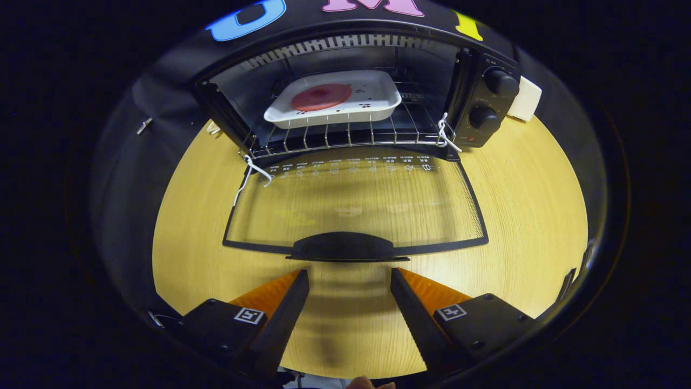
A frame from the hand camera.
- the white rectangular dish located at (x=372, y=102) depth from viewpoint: 16.8 cm
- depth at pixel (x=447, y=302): 7.8 cm
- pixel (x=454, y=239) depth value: 17.6 cm
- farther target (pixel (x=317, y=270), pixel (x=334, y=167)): Pixel (x=334, y=167)
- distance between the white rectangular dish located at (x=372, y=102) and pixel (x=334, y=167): 11.0 cm
